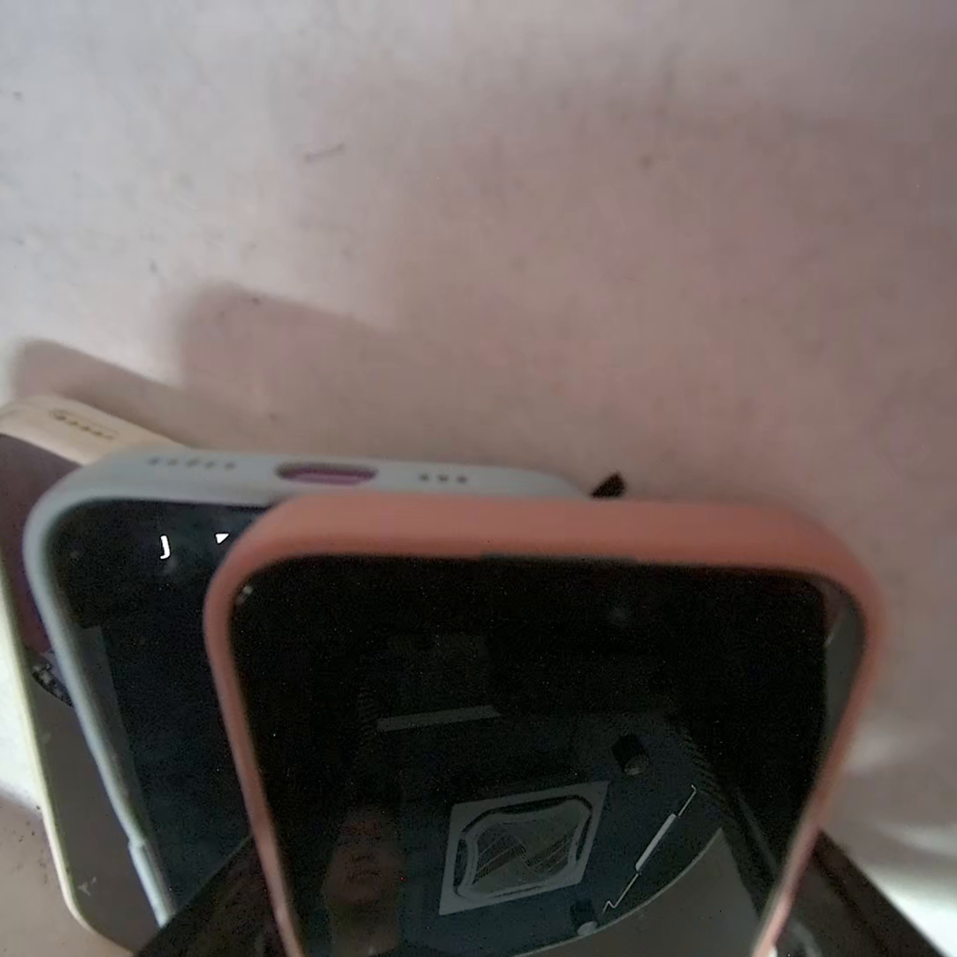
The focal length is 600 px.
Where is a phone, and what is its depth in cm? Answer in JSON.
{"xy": [568, 838], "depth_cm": 8.3}
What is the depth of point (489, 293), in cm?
7.1
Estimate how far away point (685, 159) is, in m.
0.06
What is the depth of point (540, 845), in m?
0.08
